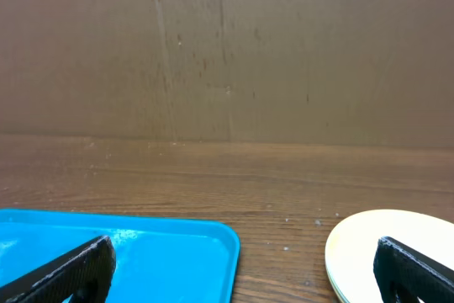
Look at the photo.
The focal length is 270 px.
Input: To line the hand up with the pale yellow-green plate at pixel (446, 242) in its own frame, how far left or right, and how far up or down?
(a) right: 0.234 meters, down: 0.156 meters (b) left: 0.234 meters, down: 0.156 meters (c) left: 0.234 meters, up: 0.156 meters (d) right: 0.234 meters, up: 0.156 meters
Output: a
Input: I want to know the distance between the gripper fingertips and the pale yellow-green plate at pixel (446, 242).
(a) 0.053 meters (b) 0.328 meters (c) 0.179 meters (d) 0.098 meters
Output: b
